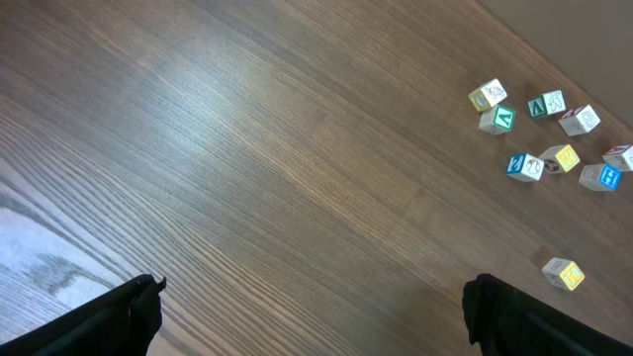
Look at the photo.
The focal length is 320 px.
Q: Depth of the surface at 69,321 from the viewer? Give it in cm. Roughly is fine.
A: Roughly 7 cm
Q: Which is closer to the camera if you compare the surface at 187,248 and the surface at 409,40?
A: The surface at 187,248
Q: Tell me the distance from the viewpoint to the surface at 111,205. Give it in cm. Roughly is fine.
A: Roughly 39 cm
Q: how much further back is the surface at 504,217 compared to the surface at 161,191
Give it in cm. Roughly is fine.
A: Roughly 7 cm
Q: Report the depth value at the surface at 567,166. Give it in cm. Roughly is fine.
A: Roughly 45 cm
Q: Distance from the surface at 161,191 to the surface at 504,217? Give it in cm. Roughly is fine.
A: Roughly 47 cm
Q: The surface at 69,321 from the surface at 111,205, distance? Give it in cm. Roughly is fine.
A: Roughly 38 cm
